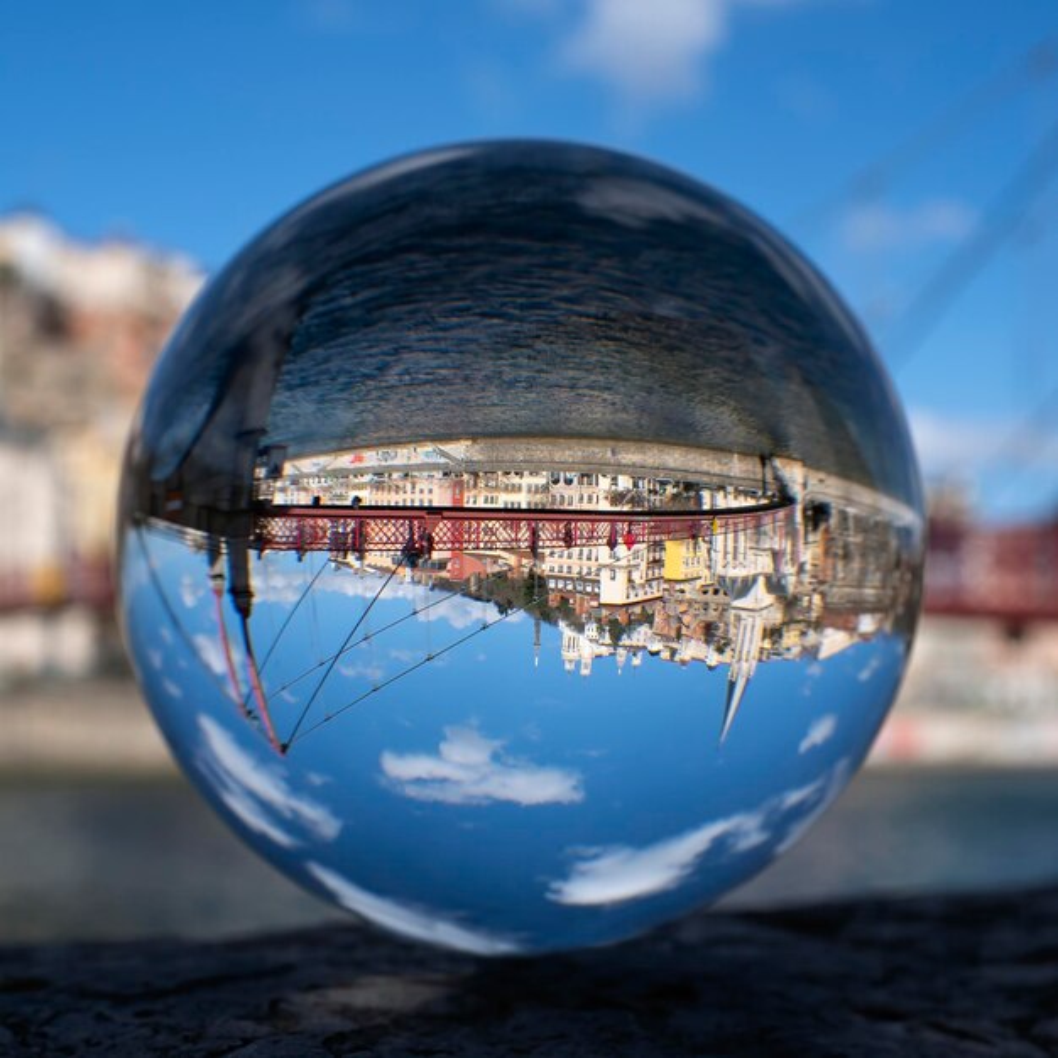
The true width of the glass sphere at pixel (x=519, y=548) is 0.080 meters.
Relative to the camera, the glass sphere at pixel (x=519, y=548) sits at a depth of 0.193 meters.
